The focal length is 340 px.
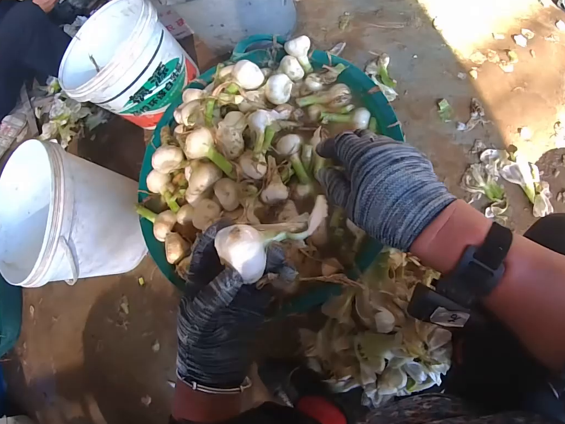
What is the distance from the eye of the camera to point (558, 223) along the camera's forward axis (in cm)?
27.8

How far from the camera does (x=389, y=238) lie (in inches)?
10.30

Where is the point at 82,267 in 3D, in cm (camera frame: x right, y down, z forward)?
(-44.7, 10.7, 64.2)

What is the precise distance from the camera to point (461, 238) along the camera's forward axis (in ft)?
0.747

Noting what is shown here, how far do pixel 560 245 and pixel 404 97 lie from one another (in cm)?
55.0

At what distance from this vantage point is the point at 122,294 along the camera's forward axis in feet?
2.799

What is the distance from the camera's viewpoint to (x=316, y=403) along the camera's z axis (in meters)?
0.572

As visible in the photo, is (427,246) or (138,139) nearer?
(427,246)

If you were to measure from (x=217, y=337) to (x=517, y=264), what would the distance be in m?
0.251

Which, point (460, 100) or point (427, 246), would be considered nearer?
point (427, 246)

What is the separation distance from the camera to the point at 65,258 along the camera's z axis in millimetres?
558

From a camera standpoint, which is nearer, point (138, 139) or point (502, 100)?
point (502, 100)

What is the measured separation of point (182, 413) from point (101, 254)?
1.759 ft

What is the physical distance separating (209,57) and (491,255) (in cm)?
94.7

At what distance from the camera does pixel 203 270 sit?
0.985ft

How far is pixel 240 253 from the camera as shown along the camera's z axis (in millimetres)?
272

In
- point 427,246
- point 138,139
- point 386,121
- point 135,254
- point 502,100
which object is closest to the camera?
point 427,246

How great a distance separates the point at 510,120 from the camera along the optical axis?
2.097 feet

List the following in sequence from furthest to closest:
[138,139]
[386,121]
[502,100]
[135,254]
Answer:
[138,139]
[135,254]
[502,100]
[386,121]

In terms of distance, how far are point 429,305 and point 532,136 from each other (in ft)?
2.119

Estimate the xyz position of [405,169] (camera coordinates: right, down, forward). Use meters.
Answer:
(0.098, -0.036, 0.260)

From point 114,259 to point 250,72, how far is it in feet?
1.714

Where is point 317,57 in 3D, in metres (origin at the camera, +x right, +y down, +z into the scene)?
(0.060, -0.310, 0.622)
